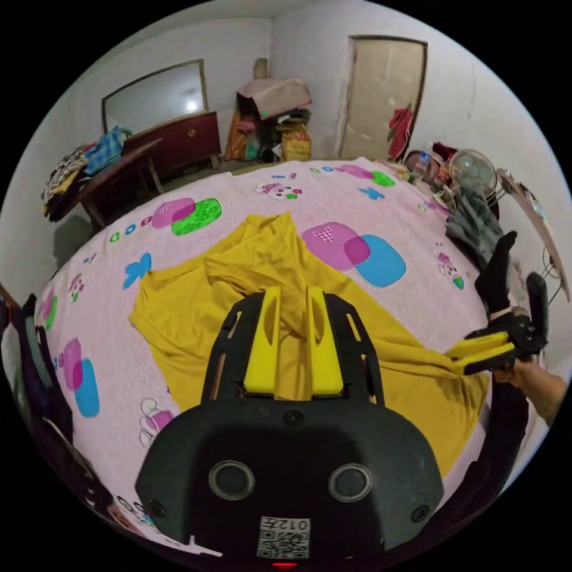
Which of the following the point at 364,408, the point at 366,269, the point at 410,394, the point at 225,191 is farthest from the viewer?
the point at 225,191

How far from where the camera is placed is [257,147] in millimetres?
2043

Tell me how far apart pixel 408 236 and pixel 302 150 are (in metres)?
2.136

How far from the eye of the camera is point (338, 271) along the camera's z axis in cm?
26.4

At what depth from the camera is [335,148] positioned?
4.996ft

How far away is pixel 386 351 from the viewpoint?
0.210m

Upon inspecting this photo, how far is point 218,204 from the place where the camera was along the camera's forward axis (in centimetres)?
36.0

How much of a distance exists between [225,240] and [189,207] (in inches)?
7.32

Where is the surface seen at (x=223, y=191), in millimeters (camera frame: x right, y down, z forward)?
(-178, -269, 392)

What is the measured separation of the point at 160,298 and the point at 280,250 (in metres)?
0.215

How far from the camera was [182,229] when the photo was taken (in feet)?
1.044

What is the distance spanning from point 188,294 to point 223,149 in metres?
3.115

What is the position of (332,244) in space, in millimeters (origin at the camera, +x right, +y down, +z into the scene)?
(86, -89, 312)

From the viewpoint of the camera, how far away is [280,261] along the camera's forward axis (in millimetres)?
262

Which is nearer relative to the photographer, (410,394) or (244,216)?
(410,394)

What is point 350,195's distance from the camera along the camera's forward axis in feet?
1.368

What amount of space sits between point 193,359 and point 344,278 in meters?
0.251

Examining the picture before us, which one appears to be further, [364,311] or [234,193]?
[234,193]

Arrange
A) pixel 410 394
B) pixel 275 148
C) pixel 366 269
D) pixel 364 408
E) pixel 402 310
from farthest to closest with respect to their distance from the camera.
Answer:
1. pixel 275 148
2. pixel 366 269
3. pixel 402 310
4. pixel 410 394
5. pixel 364 408

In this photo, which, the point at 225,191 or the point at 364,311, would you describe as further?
the point at 225,191

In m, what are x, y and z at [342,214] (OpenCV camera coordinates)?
(0.132, -0.183, 0.367)

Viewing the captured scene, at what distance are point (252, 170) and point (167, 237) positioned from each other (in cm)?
36.2

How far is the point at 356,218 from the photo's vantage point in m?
0.362
